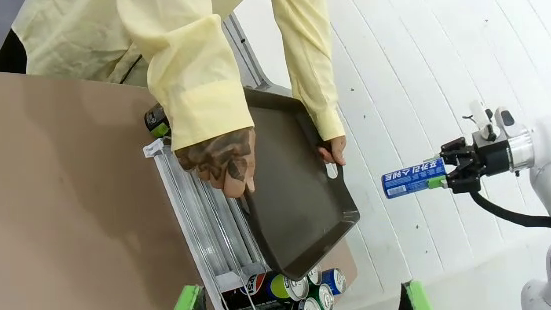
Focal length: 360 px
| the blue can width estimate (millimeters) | 49 |
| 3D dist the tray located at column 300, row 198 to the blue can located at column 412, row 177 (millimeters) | 228 |
